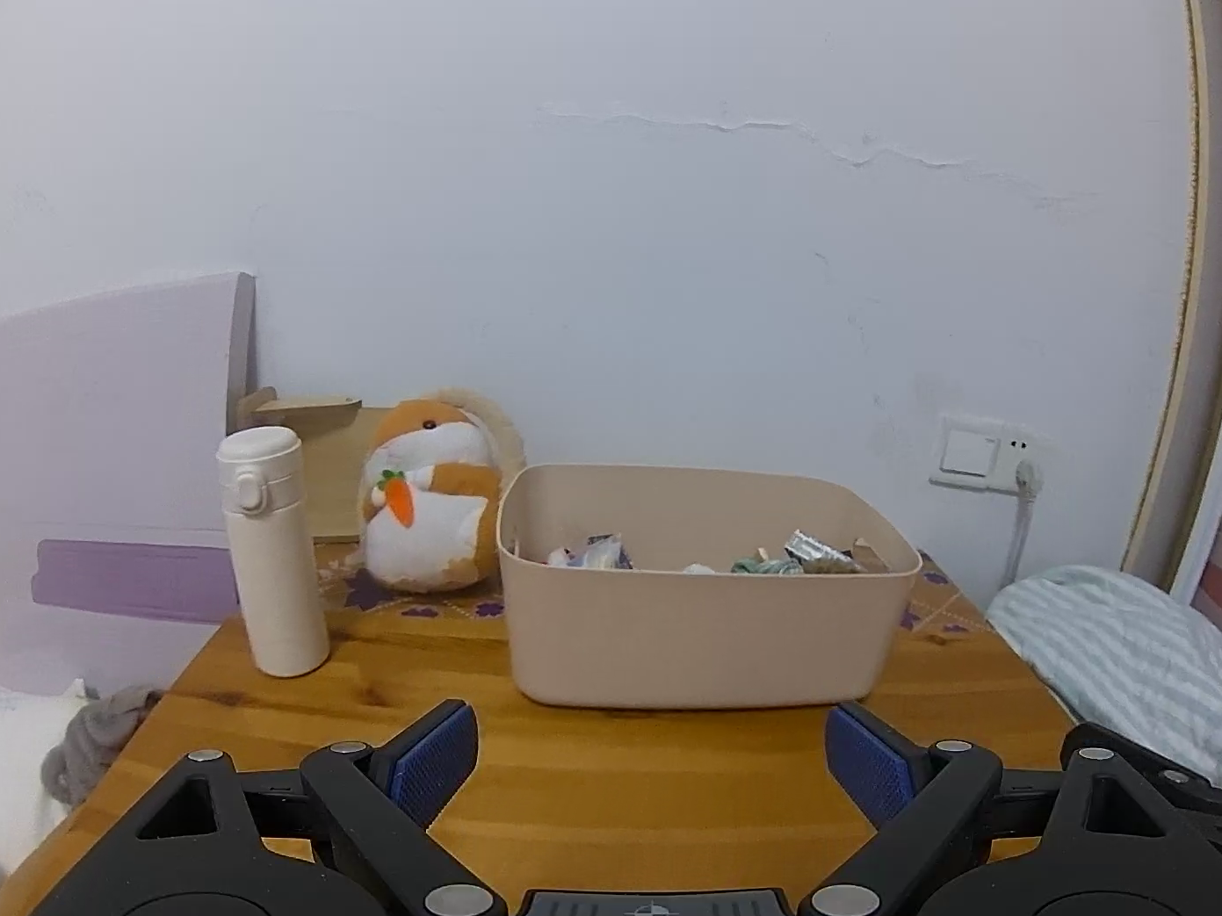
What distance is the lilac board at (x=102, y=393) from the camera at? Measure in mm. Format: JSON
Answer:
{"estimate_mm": 543}
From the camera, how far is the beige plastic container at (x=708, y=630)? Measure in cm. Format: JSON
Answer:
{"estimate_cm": 41.3}
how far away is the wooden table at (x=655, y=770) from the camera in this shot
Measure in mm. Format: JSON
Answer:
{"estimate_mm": 404}
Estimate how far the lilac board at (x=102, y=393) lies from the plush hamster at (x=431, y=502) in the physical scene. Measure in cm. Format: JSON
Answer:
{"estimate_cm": 47.9}
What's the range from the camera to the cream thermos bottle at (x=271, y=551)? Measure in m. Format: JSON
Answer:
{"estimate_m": 0.395}
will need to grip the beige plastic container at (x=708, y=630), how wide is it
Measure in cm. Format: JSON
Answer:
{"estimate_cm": 27.3}
